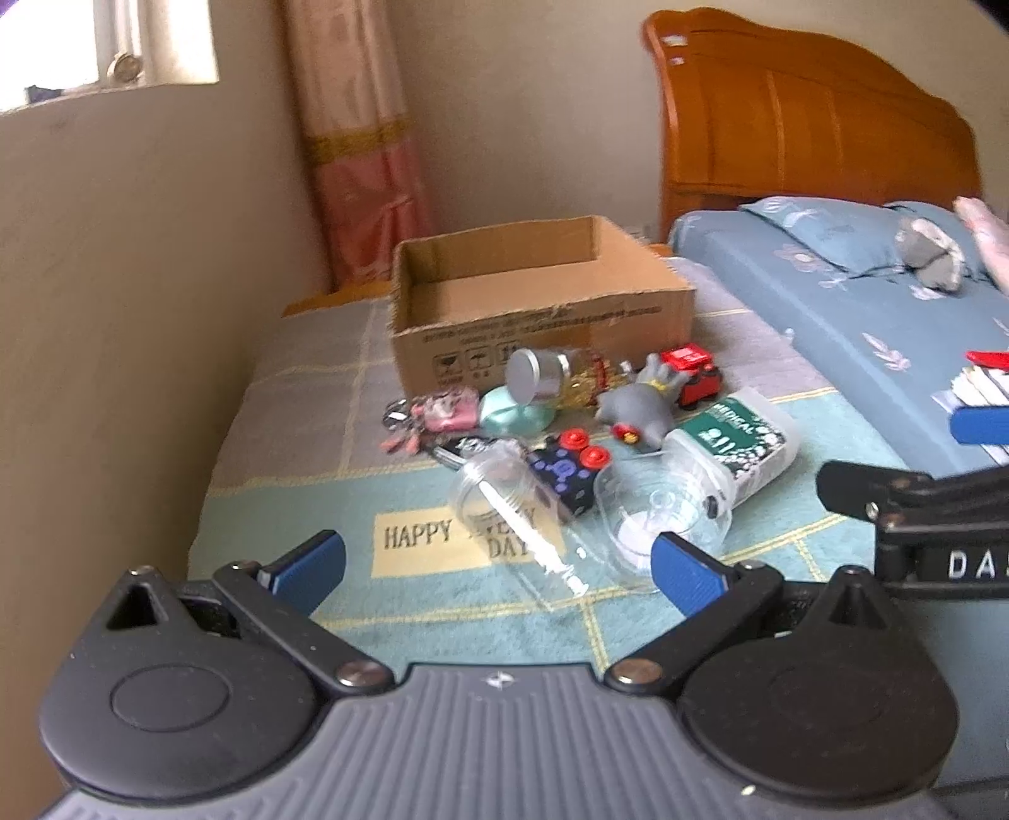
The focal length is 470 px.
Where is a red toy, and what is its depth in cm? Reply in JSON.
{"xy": [692, 357], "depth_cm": 36.8}
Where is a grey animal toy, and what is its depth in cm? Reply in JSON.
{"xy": [639, 408], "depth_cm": 30.9}
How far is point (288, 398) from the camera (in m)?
0.420
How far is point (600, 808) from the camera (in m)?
0.036
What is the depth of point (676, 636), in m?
0.068
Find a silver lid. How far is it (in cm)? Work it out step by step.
Position in the image: (534, 374)
Edges: (536, 350), (536, 401)
Size in pixels = 401 - 350 = 51 px
Actual size ≈ 3.4 cm
Distance from the camera = focal length · actual size / size in pixels = 470 · 3.4 / 51 = 31.3 cm
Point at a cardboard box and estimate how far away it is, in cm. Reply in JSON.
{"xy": [478, 294], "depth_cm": 51.8}
